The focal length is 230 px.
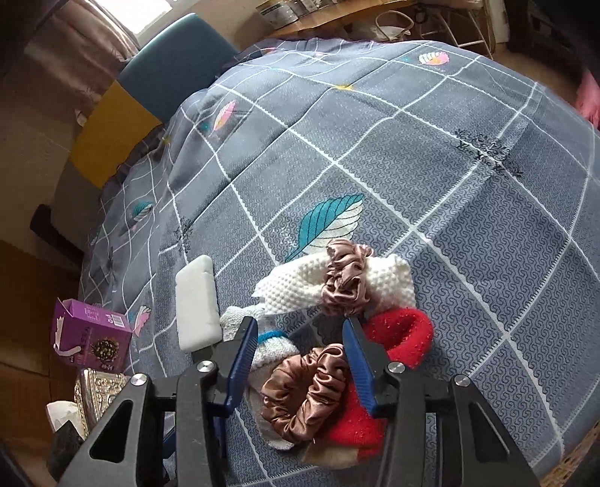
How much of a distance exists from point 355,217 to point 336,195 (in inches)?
1.22

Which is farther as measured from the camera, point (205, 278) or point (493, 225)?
point (205, 278)

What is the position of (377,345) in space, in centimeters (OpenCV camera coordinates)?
(3.3, 3.5, 8.9)

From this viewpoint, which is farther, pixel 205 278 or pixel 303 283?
pixel 205 278

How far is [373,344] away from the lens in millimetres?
90

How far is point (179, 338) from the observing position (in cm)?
21.3

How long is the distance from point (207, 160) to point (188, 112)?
0.645ft

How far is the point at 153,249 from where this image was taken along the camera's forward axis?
1.112 ft

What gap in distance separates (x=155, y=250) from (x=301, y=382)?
0.33m

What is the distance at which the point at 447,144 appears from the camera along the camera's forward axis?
15.8cm

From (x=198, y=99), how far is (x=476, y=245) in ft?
1.90

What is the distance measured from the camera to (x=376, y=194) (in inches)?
7.04

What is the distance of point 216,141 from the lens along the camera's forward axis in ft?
1.10

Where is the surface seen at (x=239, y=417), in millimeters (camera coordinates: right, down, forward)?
(-52, 138, 166)

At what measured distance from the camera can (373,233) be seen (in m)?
0.17

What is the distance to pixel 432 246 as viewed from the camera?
0.462 ft

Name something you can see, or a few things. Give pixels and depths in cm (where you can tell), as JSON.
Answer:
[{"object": "red sock", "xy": [405, 333], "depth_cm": 11.9}, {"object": "white knit cloth", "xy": [386, 277], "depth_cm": 12.6}, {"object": "brown satin scrunchie", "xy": [303, 389]}]

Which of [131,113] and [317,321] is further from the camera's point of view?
[131,113]
